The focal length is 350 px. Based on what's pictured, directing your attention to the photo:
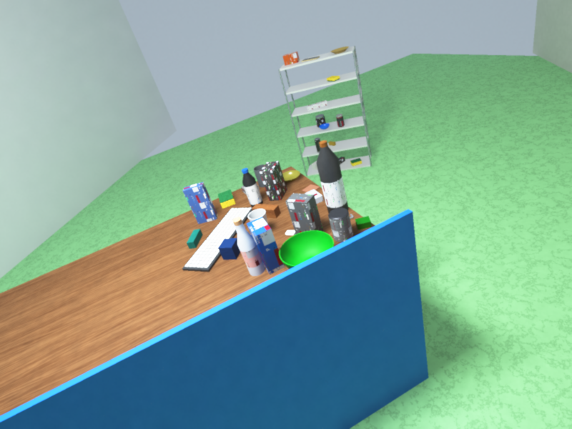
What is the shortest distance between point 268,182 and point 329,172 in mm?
397

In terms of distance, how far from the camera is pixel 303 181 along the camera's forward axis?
180.0 cm

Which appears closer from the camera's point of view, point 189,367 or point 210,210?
point 189,367

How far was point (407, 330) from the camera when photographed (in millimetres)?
1326

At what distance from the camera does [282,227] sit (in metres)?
1.50

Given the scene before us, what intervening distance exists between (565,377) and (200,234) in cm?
160.1

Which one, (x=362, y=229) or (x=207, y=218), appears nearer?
(x=362, y=229)

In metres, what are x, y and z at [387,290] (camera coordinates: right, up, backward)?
(0.340, -0.256, -1.186)

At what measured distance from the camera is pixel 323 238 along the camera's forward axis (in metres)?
1.27

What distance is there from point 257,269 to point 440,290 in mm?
1149

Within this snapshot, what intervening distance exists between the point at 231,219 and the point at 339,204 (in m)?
0.52

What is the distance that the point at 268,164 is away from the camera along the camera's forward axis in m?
1.69

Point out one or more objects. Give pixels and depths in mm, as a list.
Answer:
- sponge [226,199]: 1783 mm
- box [200,203]: 1662 mm
- block [229,249]: 1369 mm
- bowl [304,247]: 1297 mm

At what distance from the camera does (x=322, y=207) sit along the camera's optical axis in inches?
60.83

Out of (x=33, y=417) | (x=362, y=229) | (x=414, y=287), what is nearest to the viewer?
(x=33, y=417)

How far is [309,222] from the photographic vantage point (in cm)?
132.4

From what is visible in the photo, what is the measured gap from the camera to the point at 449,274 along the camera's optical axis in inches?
77.79

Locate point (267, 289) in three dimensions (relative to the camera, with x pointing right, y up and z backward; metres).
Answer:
(-0.051, -0.210, -0.983)
